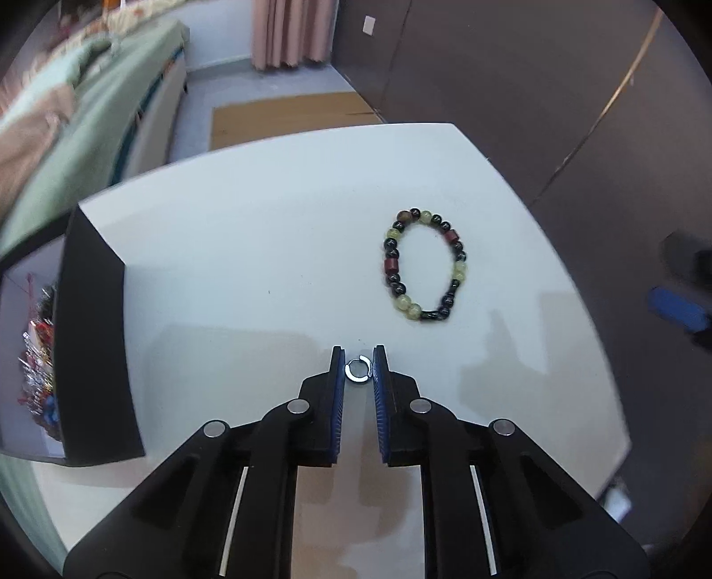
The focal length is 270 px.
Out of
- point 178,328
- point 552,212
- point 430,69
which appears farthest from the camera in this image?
point 430,69

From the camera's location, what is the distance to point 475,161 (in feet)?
0.711

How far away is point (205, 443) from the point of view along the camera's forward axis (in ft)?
0.180

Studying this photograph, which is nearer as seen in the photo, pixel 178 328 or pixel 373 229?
pixel 178 328

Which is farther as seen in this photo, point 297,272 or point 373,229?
point 373,229

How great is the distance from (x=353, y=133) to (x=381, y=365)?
191 millimetres

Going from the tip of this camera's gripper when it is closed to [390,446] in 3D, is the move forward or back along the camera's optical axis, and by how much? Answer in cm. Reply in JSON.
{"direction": "back", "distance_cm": 6.7}

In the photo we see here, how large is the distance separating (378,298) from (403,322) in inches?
0.73

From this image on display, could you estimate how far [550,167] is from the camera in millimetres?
433

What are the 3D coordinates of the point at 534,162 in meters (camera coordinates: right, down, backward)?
(0.395, -0.273, -0.469)

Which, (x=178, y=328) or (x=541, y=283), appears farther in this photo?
(x=541, y=283)

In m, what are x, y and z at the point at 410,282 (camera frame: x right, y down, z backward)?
(0.031, -0.002, -0.154)

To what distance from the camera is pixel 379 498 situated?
0.333 feet

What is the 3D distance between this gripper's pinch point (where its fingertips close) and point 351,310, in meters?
0.025

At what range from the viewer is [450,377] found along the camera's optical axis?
0.133 meters

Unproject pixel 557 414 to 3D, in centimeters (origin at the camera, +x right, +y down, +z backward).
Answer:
(13.2, 8.5, -12.8)

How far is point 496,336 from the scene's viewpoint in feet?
0.482

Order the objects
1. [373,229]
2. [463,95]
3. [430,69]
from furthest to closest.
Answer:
[430,69]
[463,95]
[373,229]

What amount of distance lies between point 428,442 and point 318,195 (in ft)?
0.506

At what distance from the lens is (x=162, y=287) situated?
0.417 ft

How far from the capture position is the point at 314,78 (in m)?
1.133

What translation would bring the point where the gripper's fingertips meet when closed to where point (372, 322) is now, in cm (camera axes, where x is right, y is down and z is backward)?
(0.8, -1.6, -1.0)

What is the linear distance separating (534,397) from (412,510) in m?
0.098

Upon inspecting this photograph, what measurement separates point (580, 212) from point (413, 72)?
70.3cm

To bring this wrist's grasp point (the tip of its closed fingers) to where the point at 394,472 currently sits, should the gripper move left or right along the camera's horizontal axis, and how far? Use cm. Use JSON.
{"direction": "right", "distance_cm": 1.9}

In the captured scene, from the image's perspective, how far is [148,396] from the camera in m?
0.101

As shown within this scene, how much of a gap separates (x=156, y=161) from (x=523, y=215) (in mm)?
821
